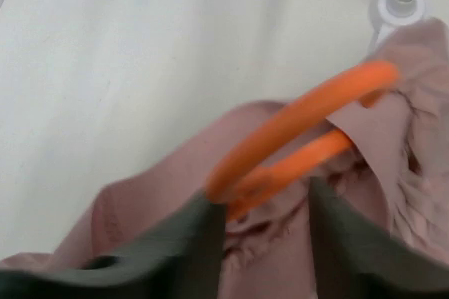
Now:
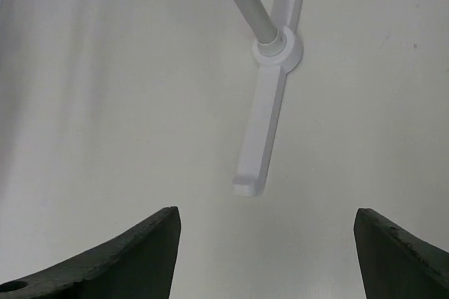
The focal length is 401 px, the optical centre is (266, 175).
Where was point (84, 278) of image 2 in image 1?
on the gripper
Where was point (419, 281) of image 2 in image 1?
on the gripper
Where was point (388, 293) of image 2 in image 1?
on the gripper
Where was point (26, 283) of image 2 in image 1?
on the gripper
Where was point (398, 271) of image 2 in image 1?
on the gripper
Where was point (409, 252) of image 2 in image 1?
on the gripper
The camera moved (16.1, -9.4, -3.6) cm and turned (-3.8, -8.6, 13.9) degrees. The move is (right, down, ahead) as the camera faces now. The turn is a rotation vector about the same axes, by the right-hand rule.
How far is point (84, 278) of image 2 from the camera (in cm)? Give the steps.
Same point in image 1: it moves with the camera, so can't triangulate
Depth ≈ 8.0 cm
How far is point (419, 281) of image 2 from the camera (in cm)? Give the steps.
Same point in image 1: it moves with the camera, so can't triangulate
Depth ≈ 9.3 cm
